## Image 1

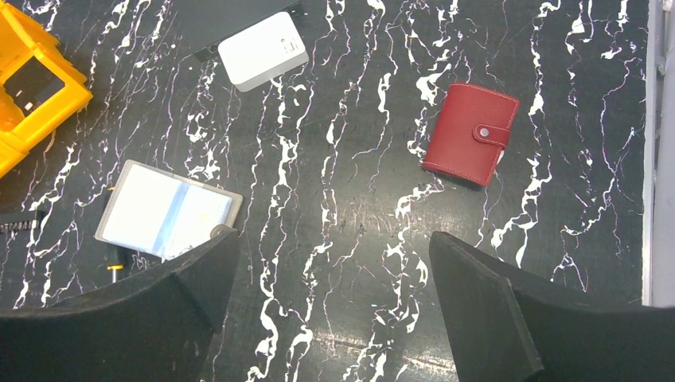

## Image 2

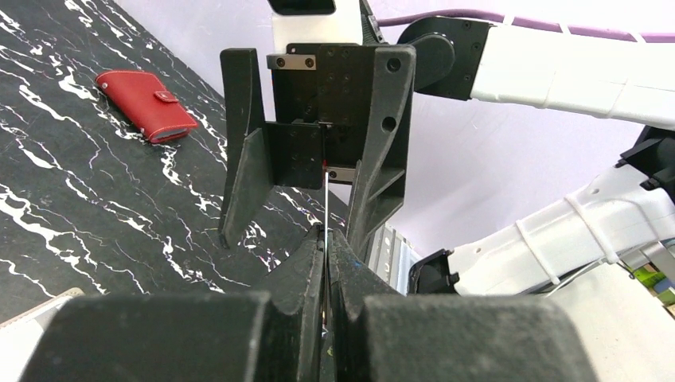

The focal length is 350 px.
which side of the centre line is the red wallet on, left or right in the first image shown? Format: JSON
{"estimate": "right"}
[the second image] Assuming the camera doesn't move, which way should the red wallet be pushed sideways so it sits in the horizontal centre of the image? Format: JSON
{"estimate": "right"}
